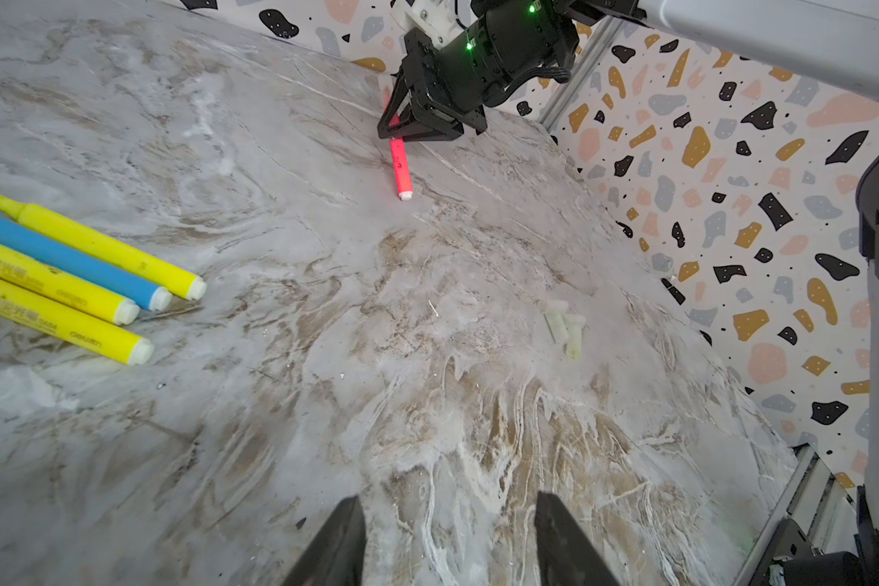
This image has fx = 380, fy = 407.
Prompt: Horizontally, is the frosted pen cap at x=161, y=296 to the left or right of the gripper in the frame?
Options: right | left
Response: left

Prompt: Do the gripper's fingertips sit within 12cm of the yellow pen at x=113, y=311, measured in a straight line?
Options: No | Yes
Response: No

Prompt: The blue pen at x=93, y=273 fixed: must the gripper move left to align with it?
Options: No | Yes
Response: Yes

